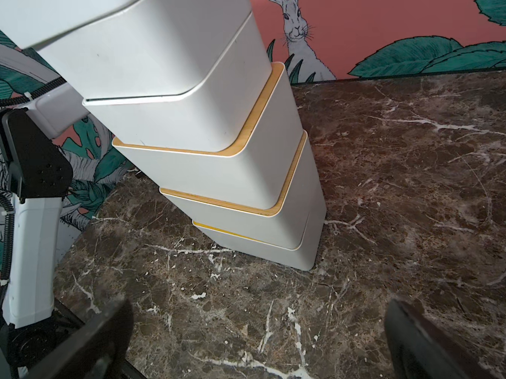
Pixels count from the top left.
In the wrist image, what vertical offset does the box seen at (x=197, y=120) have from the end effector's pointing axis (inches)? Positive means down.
-1.1

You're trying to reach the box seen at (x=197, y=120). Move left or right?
left

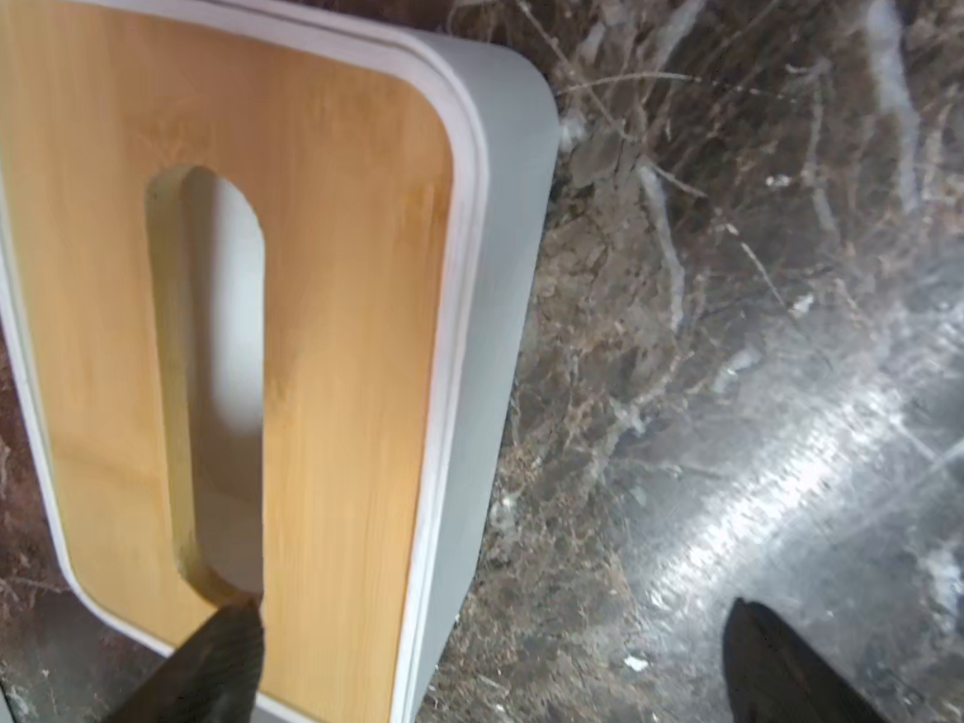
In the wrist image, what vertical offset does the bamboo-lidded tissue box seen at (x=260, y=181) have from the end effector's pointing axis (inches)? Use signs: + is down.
-2.4

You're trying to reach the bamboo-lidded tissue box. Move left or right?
left

